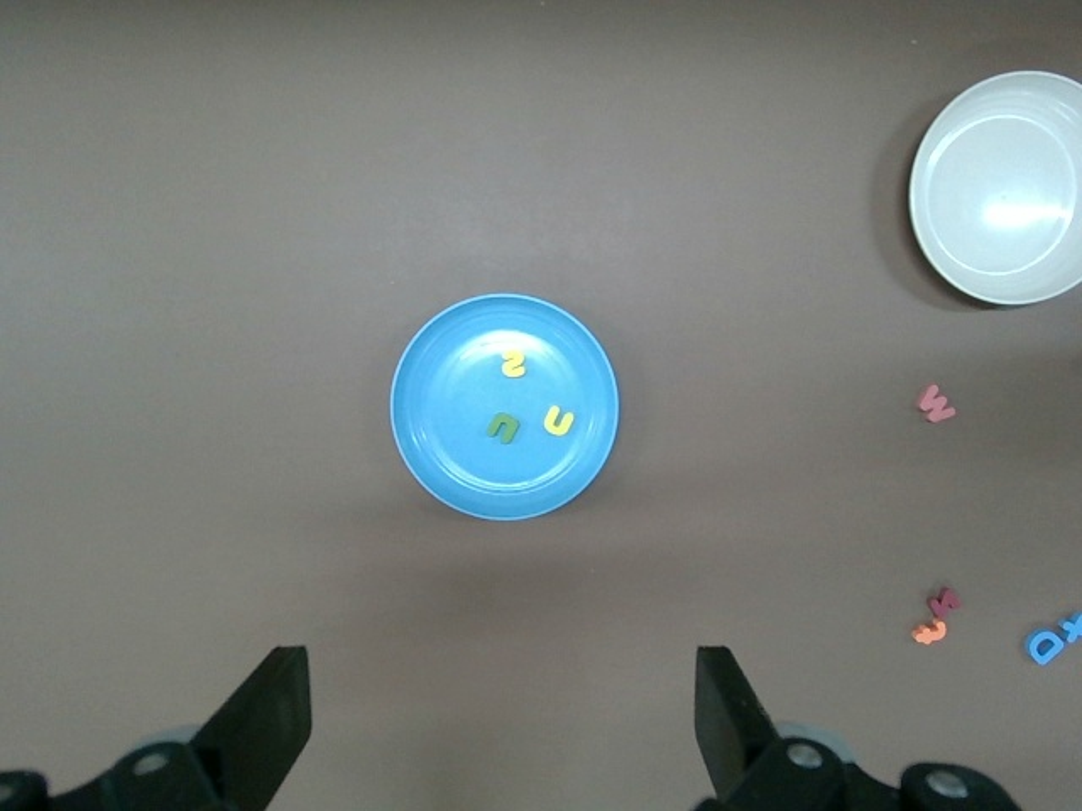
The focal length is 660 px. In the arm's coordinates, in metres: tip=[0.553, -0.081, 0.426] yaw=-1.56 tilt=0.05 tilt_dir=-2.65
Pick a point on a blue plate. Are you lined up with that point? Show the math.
Blue plate: pixel (504, 401)
Going straight down, the gripper lands at: (524, 419)
Offset right in the image: about -0.017 m
Offset up in the image: about 0.017 m
Image right, in the arm's axes = (cos(yaw), sin(yaw)) = (cos(-1.56), sin(-1.56)) = (0.011, -1.000)
Image up, in the arm's axes = (-sin(yaw), cos(yaw)) = (1.000, 0.011)
Move = offset right * image right + offset up * image up = -0.017 * (0.011, -1.000) + 0.017 * (1.000, 0.011) = (0.017, 0.017) m
Target = tip + move = (0.553, -0.081) + (0.017, 0.017) = (0.570, -0.064) m
Length of the move = sqrt(0.017^2 + 0.017^2) = 0.024 m
Lined up (within 0.02 m)? 0.024 >= 0.02, so no
